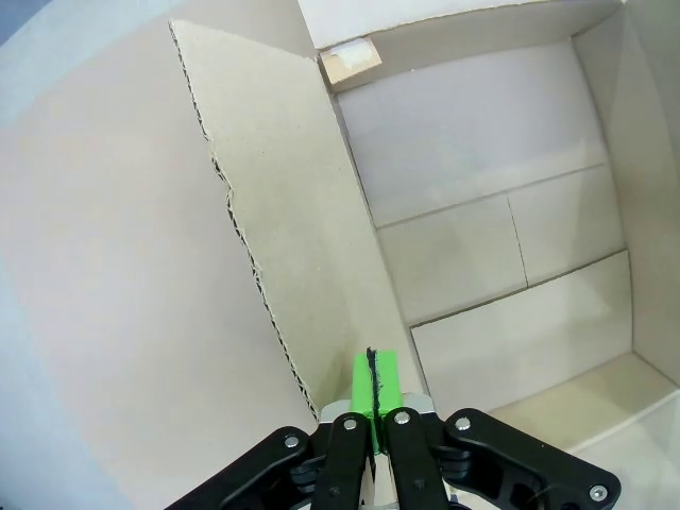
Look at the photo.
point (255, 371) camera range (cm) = 37.4
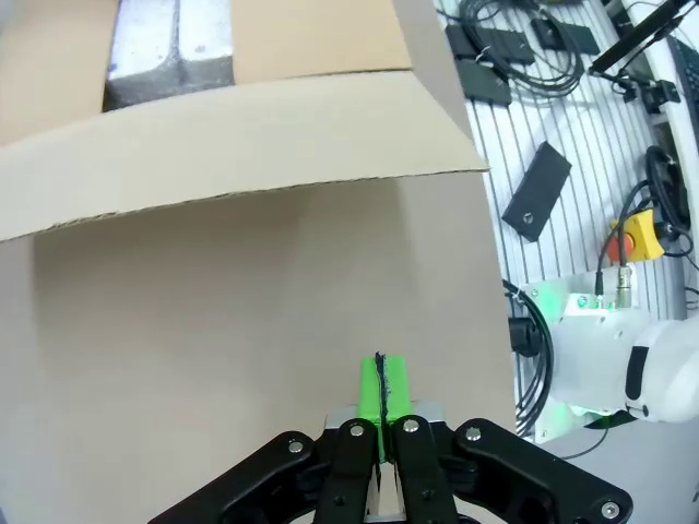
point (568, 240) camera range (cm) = 53.4
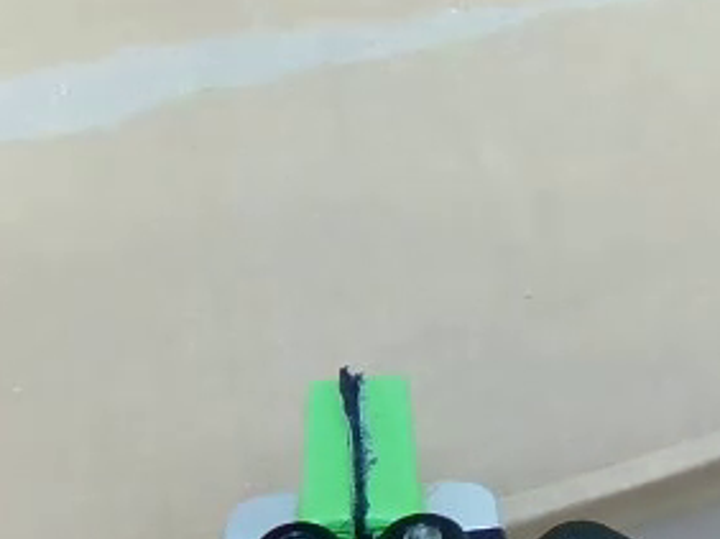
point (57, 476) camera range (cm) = 16.4
